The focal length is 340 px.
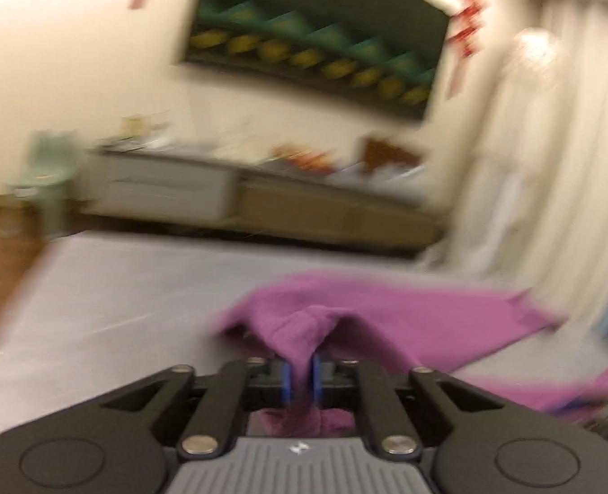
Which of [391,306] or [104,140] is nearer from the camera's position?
[391,306]

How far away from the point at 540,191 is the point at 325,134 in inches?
58.36

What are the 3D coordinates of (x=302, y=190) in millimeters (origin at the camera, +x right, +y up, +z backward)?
(-8, 260, -1565)

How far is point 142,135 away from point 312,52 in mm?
953

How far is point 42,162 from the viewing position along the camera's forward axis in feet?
4.389

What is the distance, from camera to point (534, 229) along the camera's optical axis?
1927 mm

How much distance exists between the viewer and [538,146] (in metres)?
1.731

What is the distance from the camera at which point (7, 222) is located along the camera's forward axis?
1238mm

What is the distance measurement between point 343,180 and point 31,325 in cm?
155.4

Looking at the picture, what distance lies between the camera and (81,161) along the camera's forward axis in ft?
5.013

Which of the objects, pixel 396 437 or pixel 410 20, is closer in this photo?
pixel 396 437

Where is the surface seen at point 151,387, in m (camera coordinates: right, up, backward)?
(-0.043, -0.039, -0.083)

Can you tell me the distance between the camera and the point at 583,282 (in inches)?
62.02

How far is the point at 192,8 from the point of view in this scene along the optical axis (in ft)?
4.330

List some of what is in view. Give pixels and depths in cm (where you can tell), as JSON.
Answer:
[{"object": "bed", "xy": [119, 305], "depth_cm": 38.4}, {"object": "purple garment", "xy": [388, 319]}]

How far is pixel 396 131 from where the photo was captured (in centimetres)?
199.4

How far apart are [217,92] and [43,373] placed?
5.463 ft
